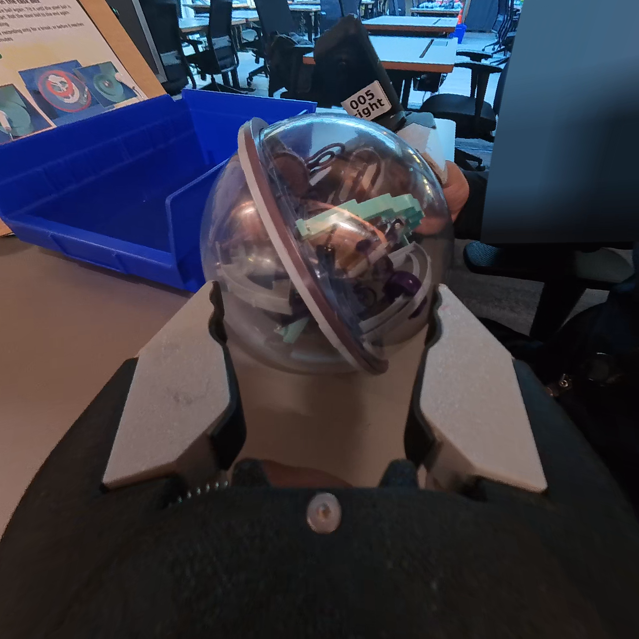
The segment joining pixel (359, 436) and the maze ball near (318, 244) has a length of 5.4 in.
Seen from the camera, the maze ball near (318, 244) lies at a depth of 4.5 in.
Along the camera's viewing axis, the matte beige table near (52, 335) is 10.1 in out.
